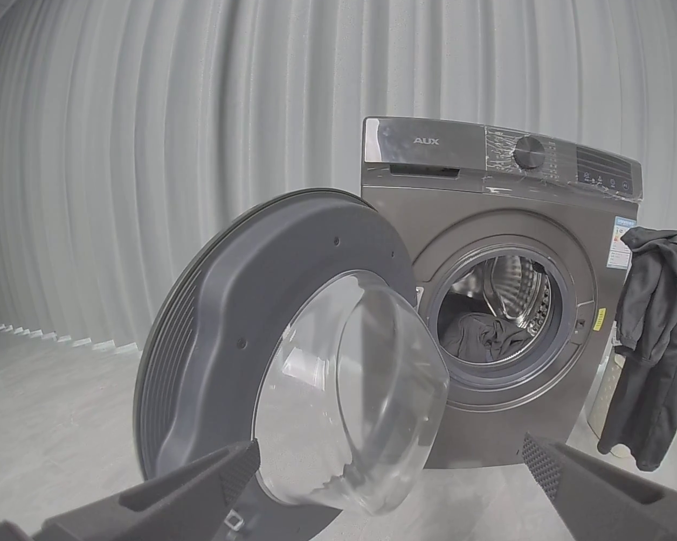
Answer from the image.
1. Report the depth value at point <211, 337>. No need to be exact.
18 centimetres
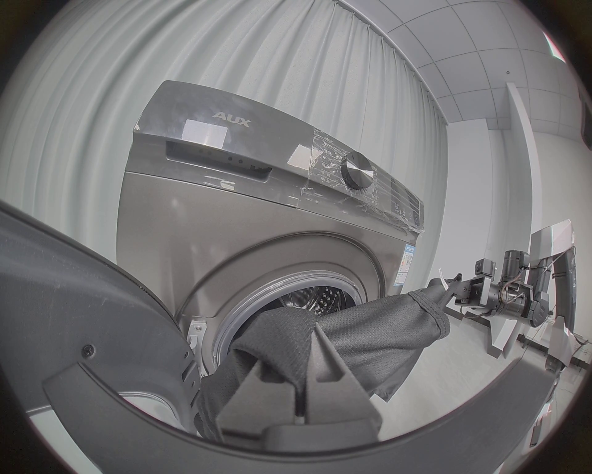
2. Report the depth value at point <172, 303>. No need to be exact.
16 centimetres
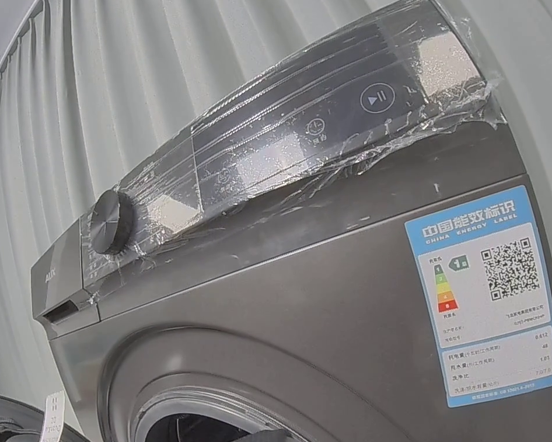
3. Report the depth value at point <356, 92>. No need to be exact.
16 centimetres
